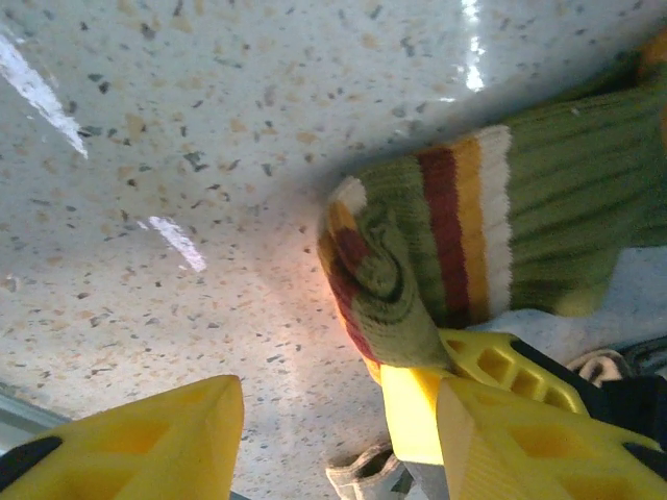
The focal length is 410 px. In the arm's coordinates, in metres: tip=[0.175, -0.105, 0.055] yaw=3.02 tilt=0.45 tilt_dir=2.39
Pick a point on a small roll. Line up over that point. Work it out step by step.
Small roll: pixel (380, 281)
Going straight down, the gripper lands at: (285, 266)
Offset right in the image ≈ 0.021 m
Offset up in the image ≈ 0.010 m (as if seen from straight overhead; perspective puts the point's pixel below the landing spot)
Image right, in the arm's axes = (cos(yaw), sin(yaw)) = (cos(3.02), sin(3.02)) = (-0.993, 0.121)
Image up, in the arm's axes = (-sin(yaw), cos(yaw)) = (-0.121, -0.993)
Move = offset right × image right + offset up × image up = 0.021 × (-0.993, 0.121) + 0.010 × (-0.121, -0.993) = (-0.022, -0.007) m
New position = tip + move = (0.175, -0.105) + (-0.022, -0.007) = (0.153, -0.112) m
Length of the move = √((-0.022)² + (-0.007)²) = 0.023 m
Lined up before moving (within 0.02 m)? 0.023 ≥ 0.02, so no
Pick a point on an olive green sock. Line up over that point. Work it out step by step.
Olive green sock: pixel (542, 208)
Going straight down, the gripper lands at: (285, 266)
Offset right in the image ≈ 0.085 m
Offset up in the image ≈ 0.008 m
Image right, in the arm's axes = (cos(yaw), sin(yaw)) = (cos(3.02), sin(3.02)) = (-0.993, 0.121)
Image up, in the arm's axes = (-sin(yaw), cos(yaw)) = (-0.121, -0.993)
Move = offset right × image right + offset up × image up = 0.085 × (-0.993, 0.121) + 0.008 × (-0.121, -0.993) = (-0.085, 0.002) m
New position = tip + move = (0.175, -0.105) + (-0.085, 0.002) = (0.090, -0.103) m
Length of the move = √((-0.085)² + 0.002²) = 0.085 m
Lined up before moving (within 0.02 m)? 0.085 ≥ 0.02, so no
